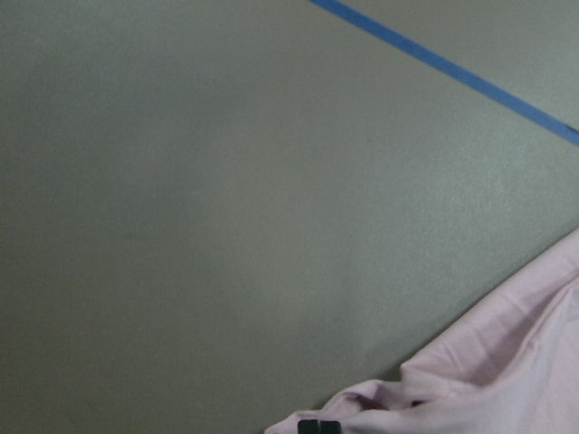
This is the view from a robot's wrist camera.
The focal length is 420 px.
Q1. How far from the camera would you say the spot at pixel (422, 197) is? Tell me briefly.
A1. Maybe 21.1 centimeters.

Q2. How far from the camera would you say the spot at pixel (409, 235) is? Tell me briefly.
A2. Maybe 20.4 centimeters.

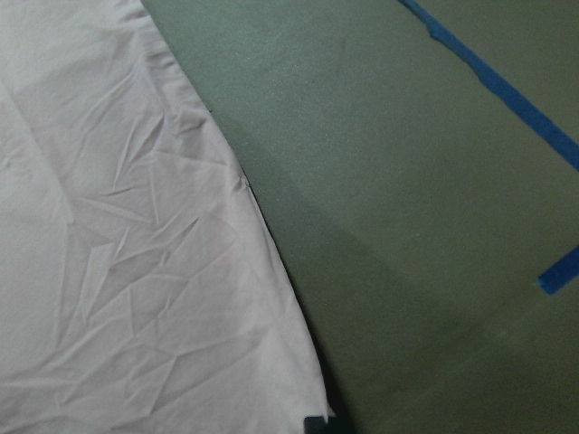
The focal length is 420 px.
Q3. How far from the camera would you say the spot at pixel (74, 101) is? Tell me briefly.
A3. Maybe 28.7 centimeters.

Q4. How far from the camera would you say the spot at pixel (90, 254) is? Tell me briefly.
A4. Maybe 25.4 centimeters.

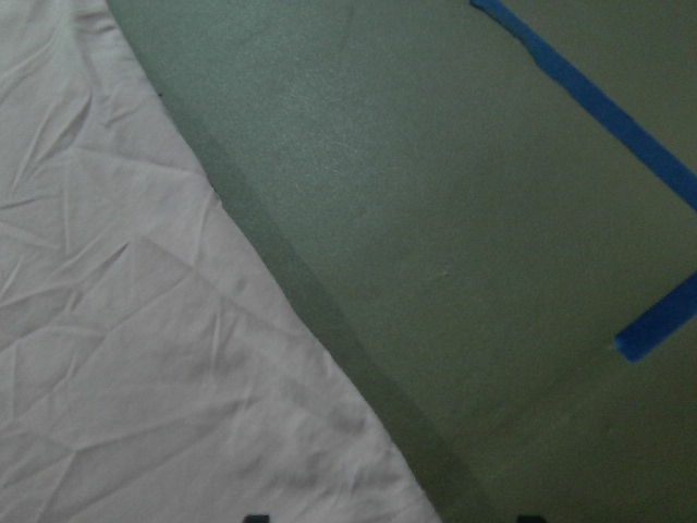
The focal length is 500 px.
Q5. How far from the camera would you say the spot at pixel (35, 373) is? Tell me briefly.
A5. Maybe 18.9 centimeters.

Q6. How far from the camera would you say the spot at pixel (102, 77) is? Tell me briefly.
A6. Maybe 22.9 centimeters.

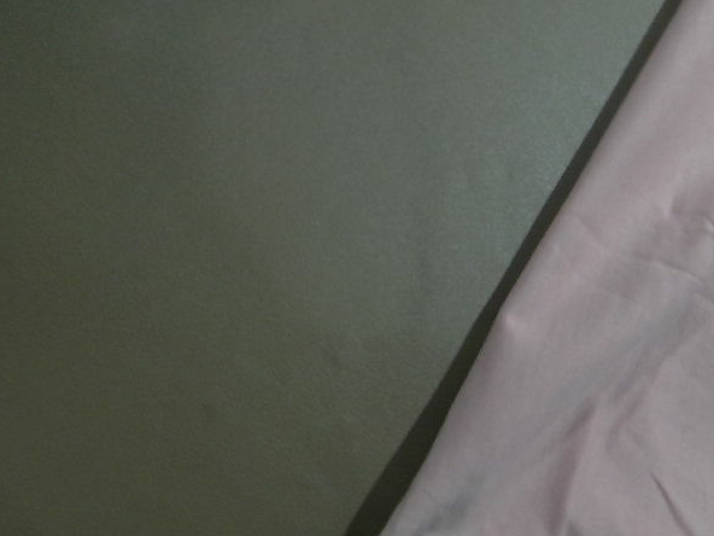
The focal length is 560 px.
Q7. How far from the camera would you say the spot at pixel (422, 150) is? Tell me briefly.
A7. Maybe 16.7 centimeters.

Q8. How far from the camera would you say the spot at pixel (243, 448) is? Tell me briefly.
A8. Maybe 14.8 centimeters.

